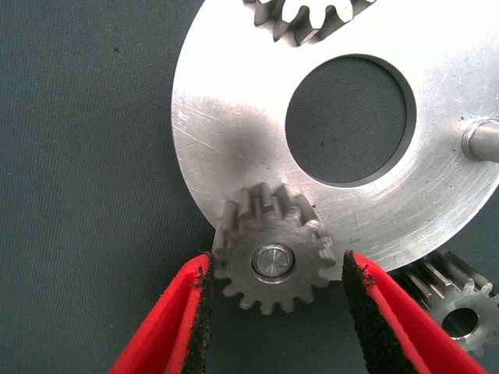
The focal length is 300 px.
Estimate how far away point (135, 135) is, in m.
0.120
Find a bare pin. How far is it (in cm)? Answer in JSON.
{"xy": [483, 141], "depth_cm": 10.9}
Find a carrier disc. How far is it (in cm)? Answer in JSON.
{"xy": [226, 141], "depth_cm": 11.5}
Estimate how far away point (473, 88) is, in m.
0.111
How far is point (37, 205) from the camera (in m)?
0.128
